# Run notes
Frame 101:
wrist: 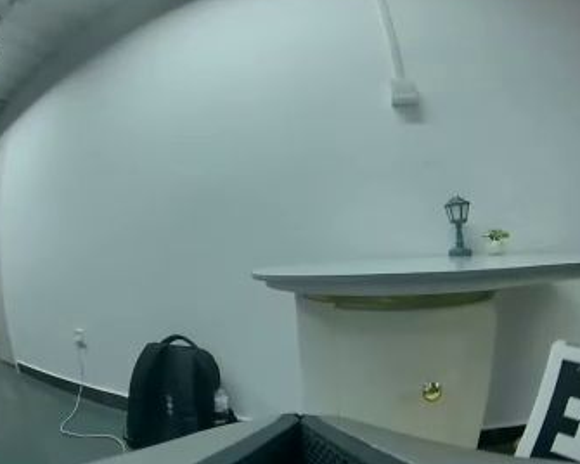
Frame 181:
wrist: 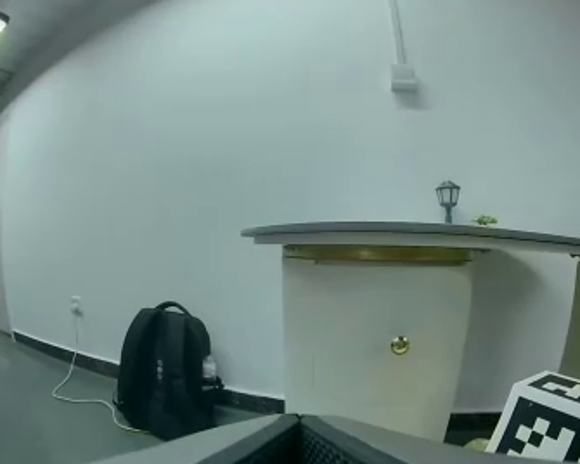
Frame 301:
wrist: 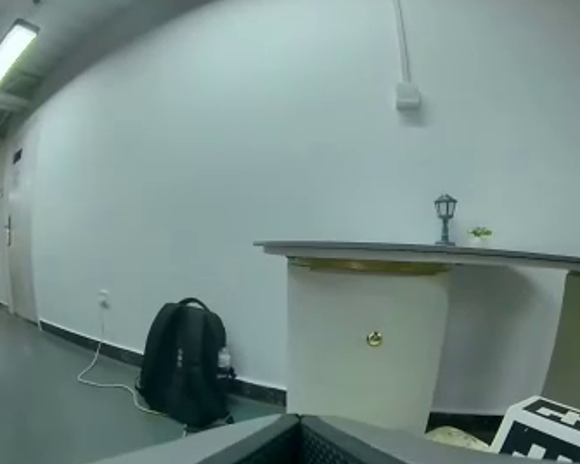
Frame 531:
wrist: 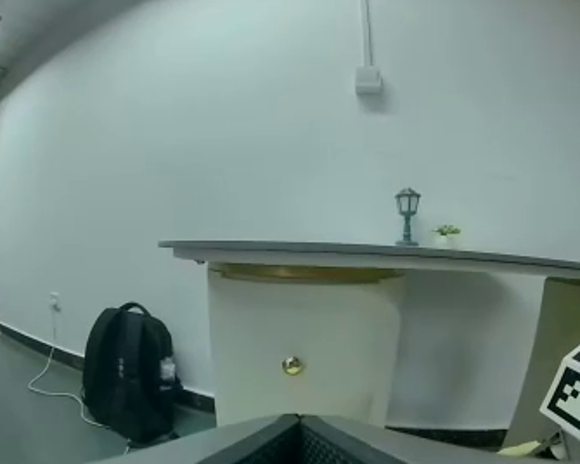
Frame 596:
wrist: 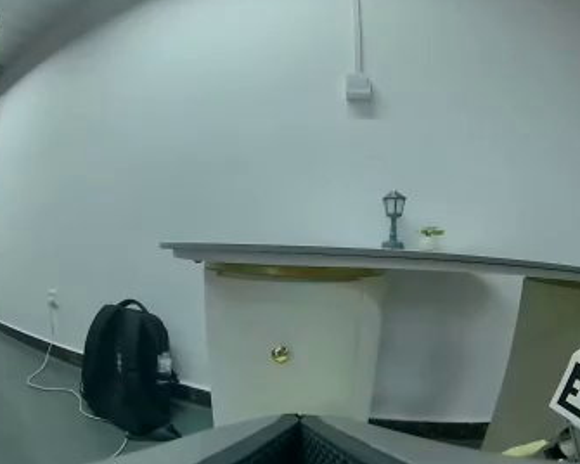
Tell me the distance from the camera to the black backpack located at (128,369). 0.797 metres
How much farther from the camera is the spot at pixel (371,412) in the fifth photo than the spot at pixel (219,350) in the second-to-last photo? 0.440 metres
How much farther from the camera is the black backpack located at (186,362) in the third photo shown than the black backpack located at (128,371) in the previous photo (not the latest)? 0.158 metres
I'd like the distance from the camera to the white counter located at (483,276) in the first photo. 0.226 metres
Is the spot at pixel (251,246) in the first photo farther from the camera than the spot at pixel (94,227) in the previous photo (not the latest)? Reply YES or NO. NO
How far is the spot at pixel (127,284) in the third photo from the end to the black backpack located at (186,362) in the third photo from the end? 0.749 metres
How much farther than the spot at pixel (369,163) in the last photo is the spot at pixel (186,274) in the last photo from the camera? 0.142 metres
